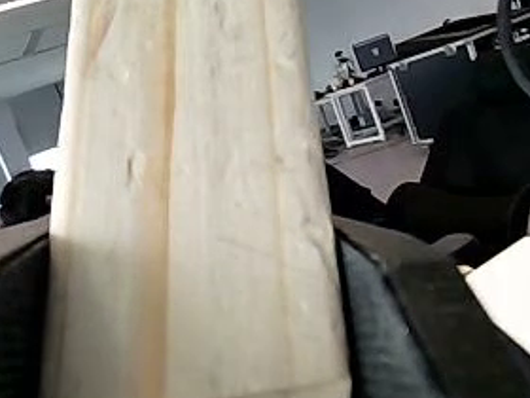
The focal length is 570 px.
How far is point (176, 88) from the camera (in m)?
0.09
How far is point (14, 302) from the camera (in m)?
0.07
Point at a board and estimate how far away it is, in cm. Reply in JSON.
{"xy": [197, 385], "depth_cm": 7.2}
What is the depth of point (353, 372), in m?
0.07
